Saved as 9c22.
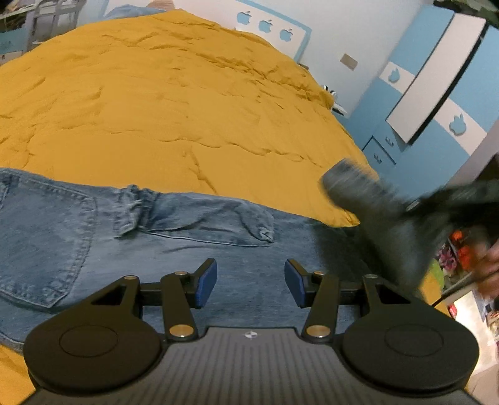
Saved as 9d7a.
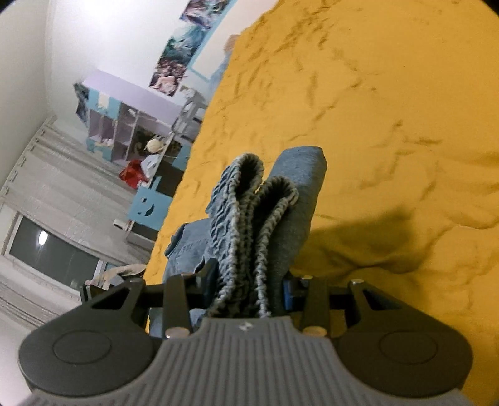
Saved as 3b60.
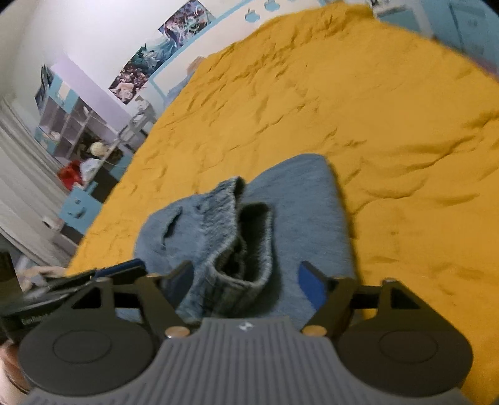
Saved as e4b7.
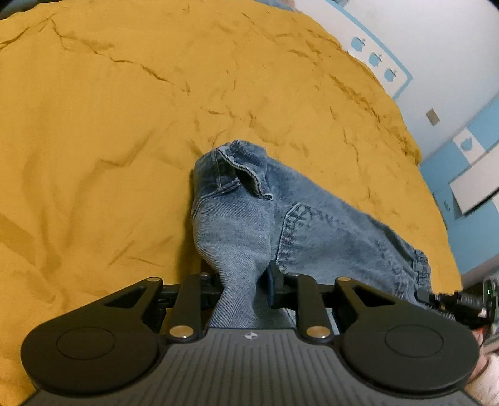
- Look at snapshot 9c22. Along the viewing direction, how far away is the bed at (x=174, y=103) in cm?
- Roughly 55.6 centimetres.
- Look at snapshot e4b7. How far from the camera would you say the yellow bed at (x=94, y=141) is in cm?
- Roughly 19.0 centimetres.
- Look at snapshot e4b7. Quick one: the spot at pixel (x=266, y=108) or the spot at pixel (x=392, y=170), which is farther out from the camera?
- The spot at pixel (x=392, y=170).
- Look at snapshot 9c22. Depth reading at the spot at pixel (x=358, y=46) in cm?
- Roughly 152.4 centimetres.
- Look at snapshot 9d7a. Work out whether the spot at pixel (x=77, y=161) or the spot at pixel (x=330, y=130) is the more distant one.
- The spot at pixel (x=77, y=161).
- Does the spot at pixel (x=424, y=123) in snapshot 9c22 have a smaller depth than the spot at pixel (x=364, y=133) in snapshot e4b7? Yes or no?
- No.
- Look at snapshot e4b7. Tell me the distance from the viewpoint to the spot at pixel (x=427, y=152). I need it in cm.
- Roughly 181.2 centimetres.
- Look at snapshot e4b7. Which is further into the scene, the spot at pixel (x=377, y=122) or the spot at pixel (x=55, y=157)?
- The spot at pixel (x=377, y=122).
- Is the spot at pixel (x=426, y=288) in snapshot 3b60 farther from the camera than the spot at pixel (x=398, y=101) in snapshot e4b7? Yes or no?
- No.
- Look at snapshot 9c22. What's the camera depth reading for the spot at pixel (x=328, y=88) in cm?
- Roughly 184.4 centimetres.
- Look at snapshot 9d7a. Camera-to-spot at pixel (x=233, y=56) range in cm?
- Roughly 120.5 centimetres.
